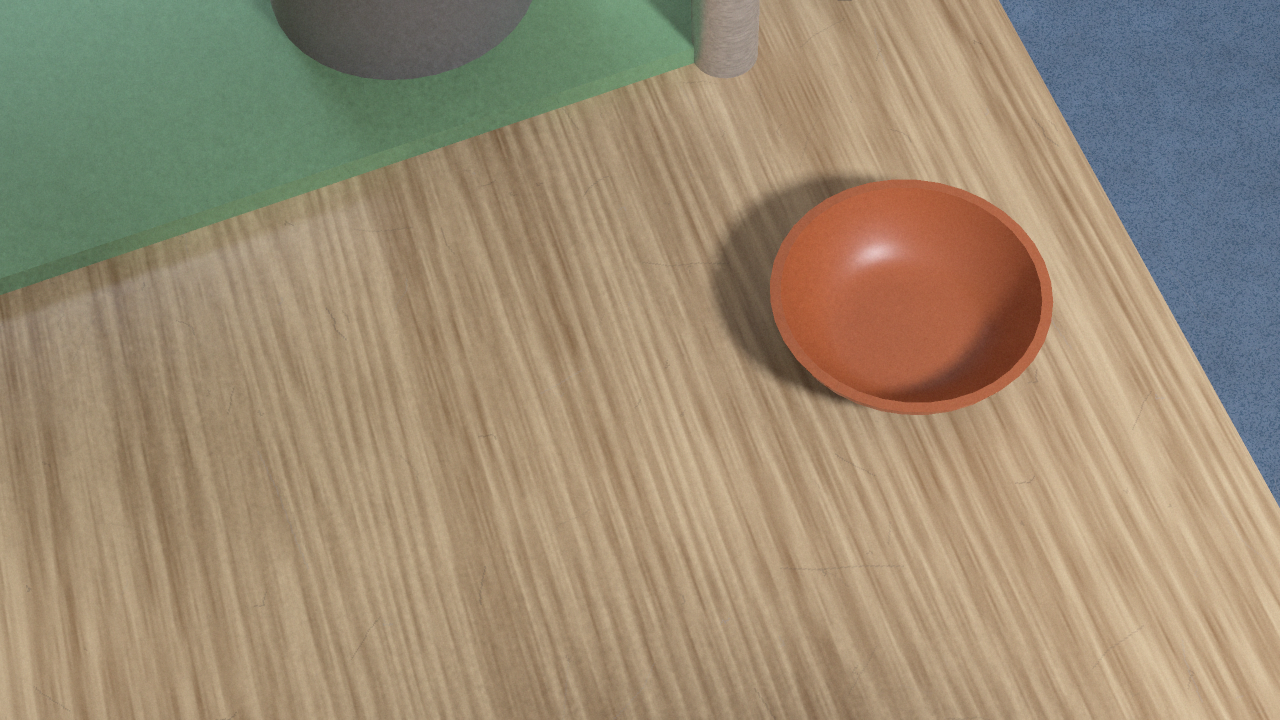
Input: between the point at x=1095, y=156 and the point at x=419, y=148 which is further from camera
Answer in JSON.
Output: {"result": "point at x=1095, y=156"}
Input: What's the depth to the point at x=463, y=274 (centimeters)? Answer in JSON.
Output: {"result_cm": 58.0}
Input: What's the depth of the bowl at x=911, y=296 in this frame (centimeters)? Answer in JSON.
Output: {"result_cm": 56.6}
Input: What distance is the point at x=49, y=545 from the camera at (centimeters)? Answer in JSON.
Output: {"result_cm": 53.6}
